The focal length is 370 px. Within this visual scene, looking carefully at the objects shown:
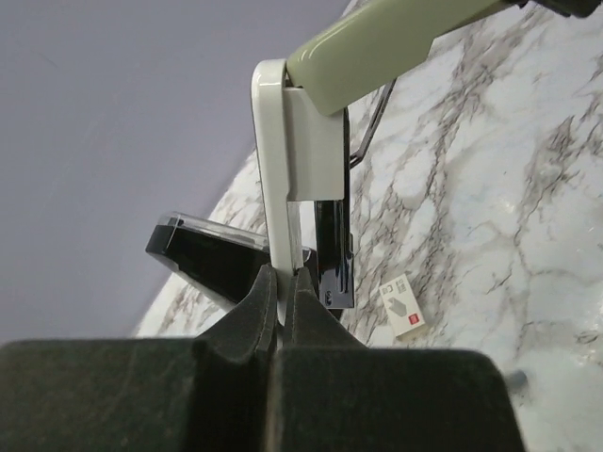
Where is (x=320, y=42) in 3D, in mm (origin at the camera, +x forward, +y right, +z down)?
(101, 5, -52)

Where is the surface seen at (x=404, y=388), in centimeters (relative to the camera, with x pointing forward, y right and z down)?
(3.1, 0.9, 1.3)

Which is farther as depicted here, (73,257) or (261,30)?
(261,30)

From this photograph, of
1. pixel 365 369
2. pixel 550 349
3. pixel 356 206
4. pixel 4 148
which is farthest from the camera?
pixel 4 148

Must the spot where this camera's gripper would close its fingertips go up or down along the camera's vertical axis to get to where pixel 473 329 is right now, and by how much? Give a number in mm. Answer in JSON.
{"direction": "down", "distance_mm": 64}

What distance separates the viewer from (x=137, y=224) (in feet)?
2.070

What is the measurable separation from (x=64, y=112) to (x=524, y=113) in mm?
588

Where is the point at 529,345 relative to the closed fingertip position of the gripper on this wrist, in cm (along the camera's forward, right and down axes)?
(12.6, 17.6, 6.8)

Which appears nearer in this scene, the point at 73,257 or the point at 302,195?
the point at 302,195

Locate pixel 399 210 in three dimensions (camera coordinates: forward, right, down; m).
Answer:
(0.414, 0.106, -0.023)

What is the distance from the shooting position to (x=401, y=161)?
446mm

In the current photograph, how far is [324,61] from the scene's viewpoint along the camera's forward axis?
10.3 cm

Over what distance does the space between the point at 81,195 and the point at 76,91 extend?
0.499 feet

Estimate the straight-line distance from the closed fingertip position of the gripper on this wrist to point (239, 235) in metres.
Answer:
0.181

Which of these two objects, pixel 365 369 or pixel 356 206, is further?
pixel 356 206

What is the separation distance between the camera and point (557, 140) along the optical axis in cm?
33.4

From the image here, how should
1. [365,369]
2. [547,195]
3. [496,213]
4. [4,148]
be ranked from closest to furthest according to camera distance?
[365,369] → [547,195] → [496,213] → [4,148]

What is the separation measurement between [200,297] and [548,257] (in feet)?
1.550

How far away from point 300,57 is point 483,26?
1.558 feet

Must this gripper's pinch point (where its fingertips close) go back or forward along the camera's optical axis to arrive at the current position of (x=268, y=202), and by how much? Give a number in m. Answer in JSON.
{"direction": "back", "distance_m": 0.026}

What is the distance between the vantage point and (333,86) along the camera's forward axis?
0.348 ft

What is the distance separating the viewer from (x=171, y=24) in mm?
571

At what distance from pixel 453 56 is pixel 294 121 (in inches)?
17.88

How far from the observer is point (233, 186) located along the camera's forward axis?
0.687 m

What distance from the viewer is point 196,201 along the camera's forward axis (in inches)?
26.85

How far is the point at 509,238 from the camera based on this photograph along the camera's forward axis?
1.055ft

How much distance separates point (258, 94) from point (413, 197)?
0.332 metres
